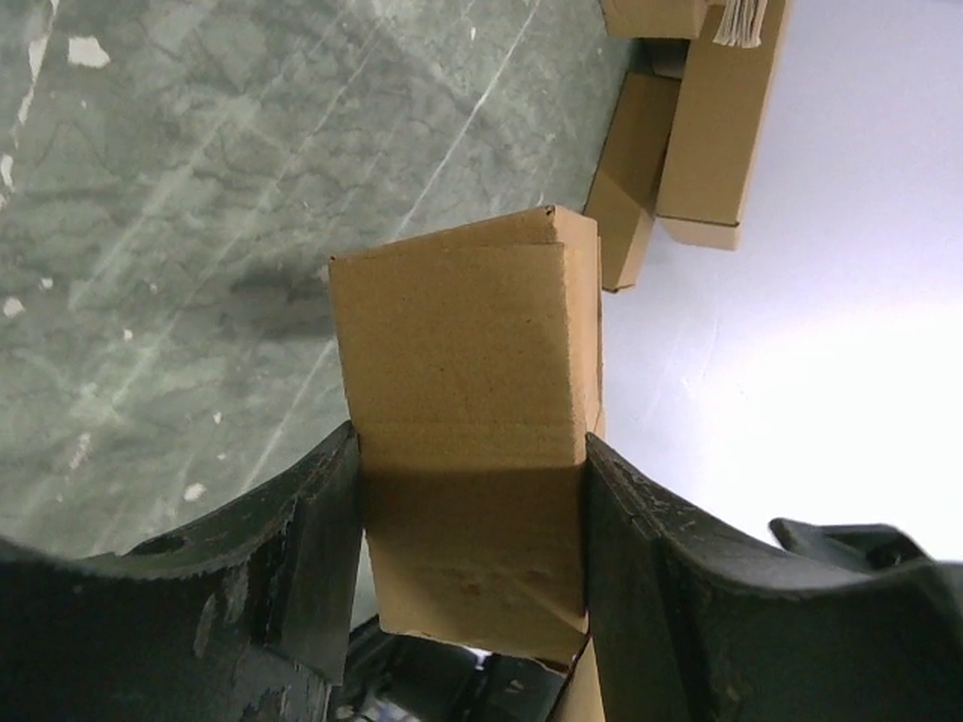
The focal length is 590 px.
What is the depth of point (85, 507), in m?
0.172
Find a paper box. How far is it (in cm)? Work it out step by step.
Pixel: (727, 81)
Endpoints: (677, 109), (759, 127)
Size in pixels = sqrt((759 - 677)^2 + (127 - 109)^2) = 84 px
Real size ≈ 6.0 cm
Distance = focal length * real size / size in pixels = 590 * 6.0 / 84 = 42.1 cm
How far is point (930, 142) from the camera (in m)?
0.616
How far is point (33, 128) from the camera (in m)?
0.126
